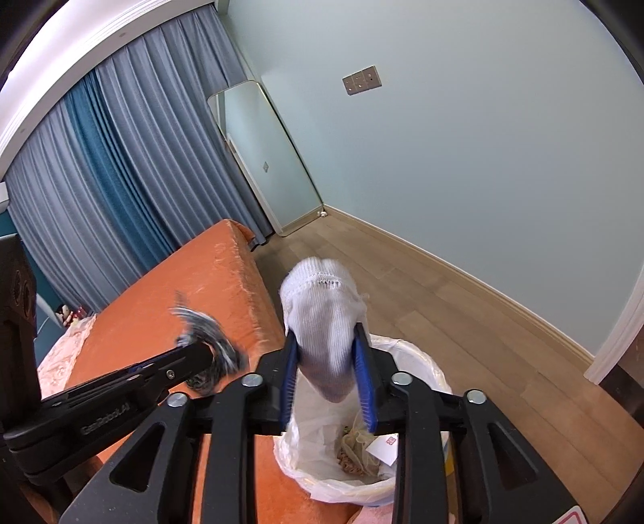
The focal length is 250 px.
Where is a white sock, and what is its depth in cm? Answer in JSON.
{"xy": [323, 304], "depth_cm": 11.5}
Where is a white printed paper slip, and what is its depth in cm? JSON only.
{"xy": [383, 448], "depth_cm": 36.9}
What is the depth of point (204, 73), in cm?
145.0
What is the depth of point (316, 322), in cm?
11.3
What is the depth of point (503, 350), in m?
0.69
